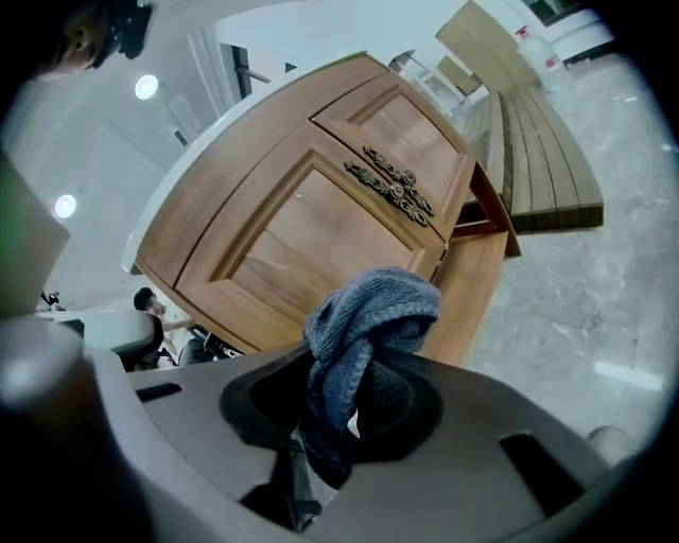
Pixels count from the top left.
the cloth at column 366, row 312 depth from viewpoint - 3.0 inches
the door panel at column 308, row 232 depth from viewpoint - 7.4 inches
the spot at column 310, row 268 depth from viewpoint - 7.5 inches
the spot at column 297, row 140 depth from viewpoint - 6.6 inches
